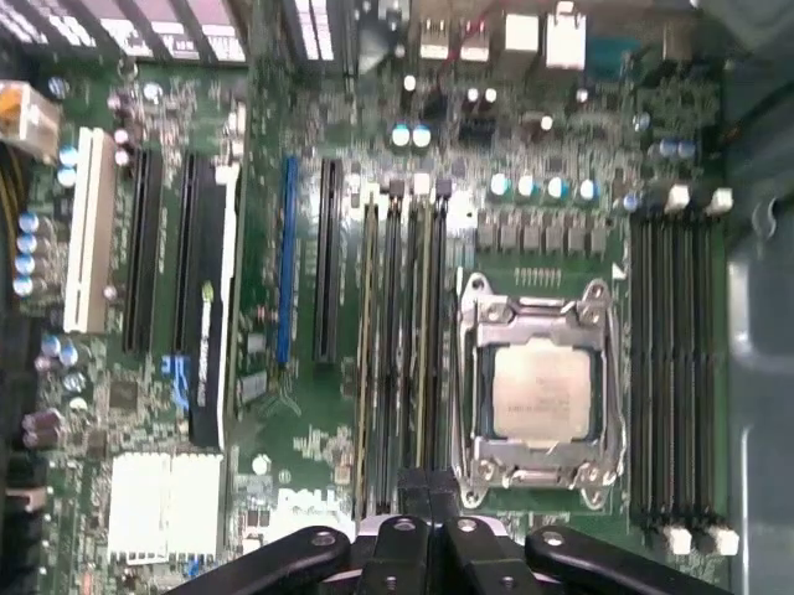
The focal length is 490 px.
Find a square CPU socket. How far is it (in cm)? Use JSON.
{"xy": [541, 377], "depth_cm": 21.4}
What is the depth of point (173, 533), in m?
0.201
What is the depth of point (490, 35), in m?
0.215
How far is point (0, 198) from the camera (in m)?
0.206
